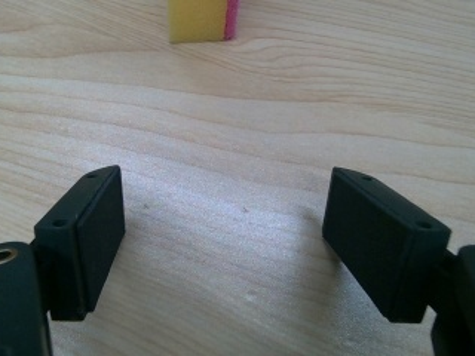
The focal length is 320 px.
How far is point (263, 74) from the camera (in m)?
0.141
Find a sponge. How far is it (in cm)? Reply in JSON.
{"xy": [202, 18], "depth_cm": 13.9}
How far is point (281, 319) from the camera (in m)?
0.095
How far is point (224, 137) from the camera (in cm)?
12.5
